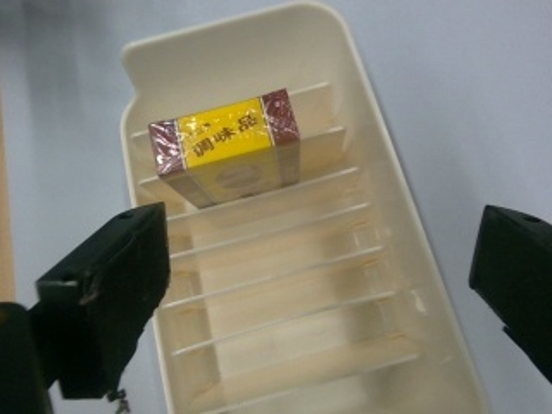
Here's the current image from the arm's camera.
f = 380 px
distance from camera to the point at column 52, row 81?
0.31 m or so.
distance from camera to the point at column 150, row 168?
0.25 m or so.
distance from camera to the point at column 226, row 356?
0.25 m or so.
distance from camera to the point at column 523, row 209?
0.26 m or so.
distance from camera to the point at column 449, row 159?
0.28 m or so.
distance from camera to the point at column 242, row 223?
0.23 m or so.
